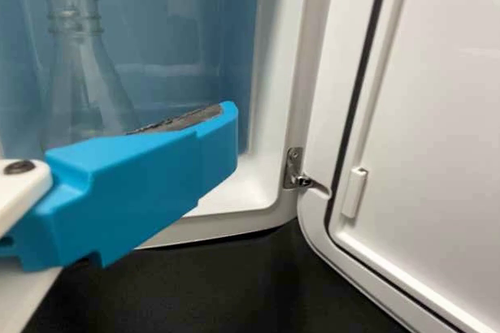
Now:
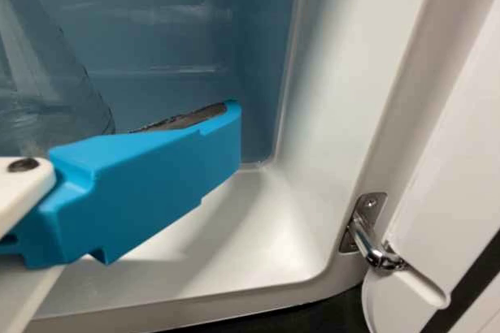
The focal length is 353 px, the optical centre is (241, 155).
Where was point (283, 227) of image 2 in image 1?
[253, 185]
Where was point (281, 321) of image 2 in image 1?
[253, 239]
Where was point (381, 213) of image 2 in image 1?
[300, 157]
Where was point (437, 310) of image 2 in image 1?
[328, 201]
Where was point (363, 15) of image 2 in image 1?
[280, 59]
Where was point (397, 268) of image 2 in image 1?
[309, 185]
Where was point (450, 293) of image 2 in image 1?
[330, 188]
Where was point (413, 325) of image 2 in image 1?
[320, 214]
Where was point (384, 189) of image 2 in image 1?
[300, 145]
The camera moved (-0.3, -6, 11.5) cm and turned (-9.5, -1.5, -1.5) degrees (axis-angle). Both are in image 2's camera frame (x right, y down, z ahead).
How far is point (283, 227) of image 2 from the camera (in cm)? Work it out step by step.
Match in image 1: (253, 185)
Lens distortion: small
With the camera's turn undone = (253, 185) rotated by (9.5, 1.5, 1.5) degrees = (262, 127)
Shift in y = 127 - 227 = -100 px
Pixels from centre = 127 - 155 = -28 px
Depth = (focal length · move down - pixels from centre · move ahead) / shift = (353 · (-6) - (-28) · 11.5) / (-100) = (-2118 - (-322)) / (-100) = -1796 / (-100) = 18.0 cm
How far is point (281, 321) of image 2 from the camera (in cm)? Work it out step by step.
Match in image 1: (253, 239)
Lens distortion: small
With the camera's turn undone = (253, 239) rotated by (9.5, 1.5, 1.5) degrees = (260, 179)
Shift in y = 179 - 321 = -142 px
Pixels from centre = 179 - 155 = 24 px
Depth = (focal length · move down - pixels from centre · move ahead) / shift = (353 · (-6) - 24 · 11.5) / (-142) = (-2118 - 276) / (-142) = -2394 / (-142) = 16.9 cm
